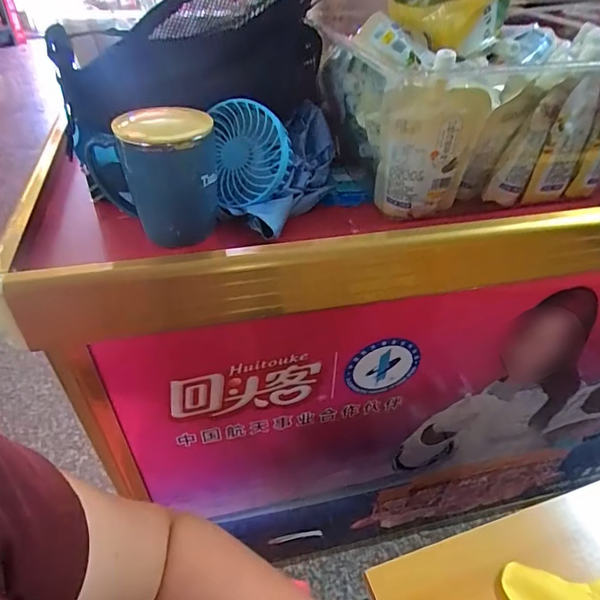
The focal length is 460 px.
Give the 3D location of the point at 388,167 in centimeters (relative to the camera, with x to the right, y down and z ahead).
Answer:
(8.3, -12.5, 43.1)

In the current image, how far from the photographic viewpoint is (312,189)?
47.1 centimetres

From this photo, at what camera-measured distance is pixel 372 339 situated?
0.488 metres

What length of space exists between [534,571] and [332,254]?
32.7 cm

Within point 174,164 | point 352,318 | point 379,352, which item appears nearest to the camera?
point 174,164

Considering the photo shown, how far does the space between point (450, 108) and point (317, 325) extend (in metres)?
0.223

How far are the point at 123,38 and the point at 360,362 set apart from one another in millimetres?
421

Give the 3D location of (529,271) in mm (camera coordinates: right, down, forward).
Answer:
(226, -28, 450)

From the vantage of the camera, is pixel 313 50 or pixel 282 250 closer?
pixel 282 250

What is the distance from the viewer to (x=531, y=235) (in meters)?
0.421

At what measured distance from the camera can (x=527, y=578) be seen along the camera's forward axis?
394 millimetres

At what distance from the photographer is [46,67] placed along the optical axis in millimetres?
2135

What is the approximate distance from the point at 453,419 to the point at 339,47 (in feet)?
1.618

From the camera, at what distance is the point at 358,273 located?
1.334ft

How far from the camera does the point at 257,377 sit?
0.489 m

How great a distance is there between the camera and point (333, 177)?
1.632ft

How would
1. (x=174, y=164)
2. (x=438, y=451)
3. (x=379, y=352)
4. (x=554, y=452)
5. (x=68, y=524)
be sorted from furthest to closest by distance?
(x=554, y=452)
(x=438, y=451)
(x=379, y=352)
(x=174, y=164)
(x=68, y=524)

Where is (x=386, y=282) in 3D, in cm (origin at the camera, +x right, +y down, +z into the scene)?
(8.0, -1.6, 42.0)

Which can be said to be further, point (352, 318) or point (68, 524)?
point (352, 318)

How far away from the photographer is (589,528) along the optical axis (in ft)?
1.397

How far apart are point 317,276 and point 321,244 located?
0.028 metres

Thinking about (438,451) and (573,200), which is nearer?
(573,200)

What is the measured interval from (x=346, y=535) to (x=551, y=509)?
0.458m
